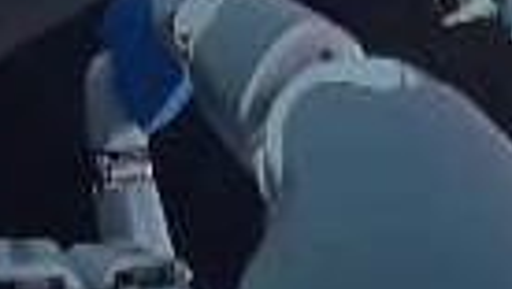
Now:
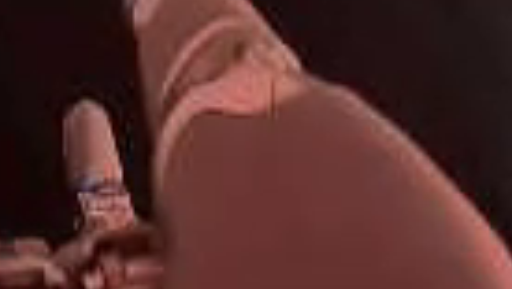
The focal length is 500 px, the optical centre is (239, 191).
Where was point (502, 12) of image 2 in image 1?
out of view
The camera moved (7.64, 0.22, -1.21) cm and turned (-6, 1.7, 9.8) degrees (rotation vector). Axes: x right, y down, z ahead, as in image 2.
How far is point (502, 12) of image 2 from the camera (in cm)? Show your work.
Same point in image 1: out of view, so can't triangulate
Depth by eye ~ 170.9 cm
